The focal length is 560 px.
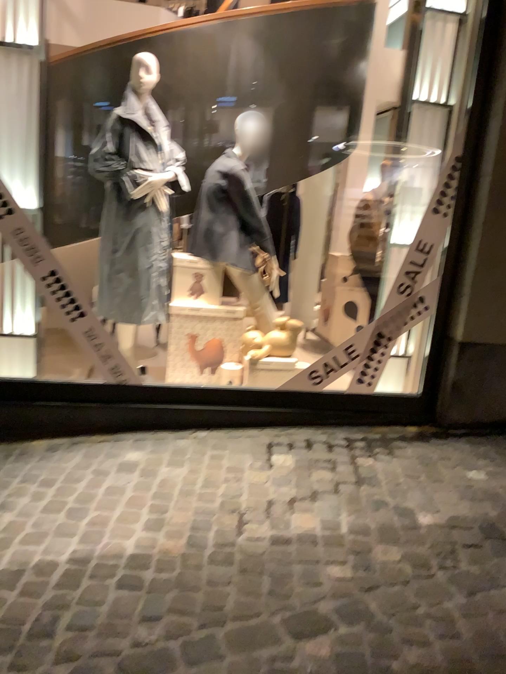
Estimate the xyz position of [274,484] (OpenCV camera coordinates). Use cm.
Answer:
(10, 73, 264)

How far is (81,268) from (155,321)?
5.40 feet

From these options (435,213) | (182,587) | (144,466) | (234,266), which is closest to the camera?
(182,587)

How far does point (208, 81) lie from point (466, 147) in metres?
1.62

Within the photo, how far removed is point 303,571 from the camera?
2035mm

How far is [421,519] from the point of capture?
239 cm

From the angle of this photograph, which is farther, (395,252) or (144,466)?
(395,252)

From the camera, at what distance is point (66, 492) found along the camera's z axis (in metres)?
2.49

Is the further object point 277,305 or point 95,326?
point 277,305

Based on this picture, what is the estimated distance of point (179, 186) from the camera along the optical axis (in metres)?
3.42

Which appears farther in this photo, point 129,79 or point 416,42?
point 416,42

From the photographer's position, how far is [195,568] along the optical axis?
203cm

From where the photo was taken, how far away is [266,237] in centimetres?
344

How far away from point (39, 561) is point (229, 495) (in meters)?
0.84

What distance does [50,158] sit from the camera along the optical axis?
3.51 metres

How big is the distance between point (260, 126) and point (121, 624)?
2744mm

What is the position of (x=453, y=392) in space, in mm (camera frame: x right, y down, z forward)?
(1150, 359, 3203)

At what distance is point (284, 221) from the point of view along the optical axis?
3467 mm

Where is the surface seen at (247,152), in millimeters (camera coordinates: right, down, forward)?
(-26, -1061, 3359)

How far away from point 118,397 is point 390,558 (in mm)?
1610

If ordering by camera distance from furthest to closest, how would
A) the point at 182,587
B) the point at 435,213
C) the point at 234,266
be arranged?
the point at 234,266
the point at 435,213
the point at 182,587

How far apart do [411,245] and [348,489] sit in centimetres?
140

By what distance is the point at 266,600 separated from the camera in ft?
6.19
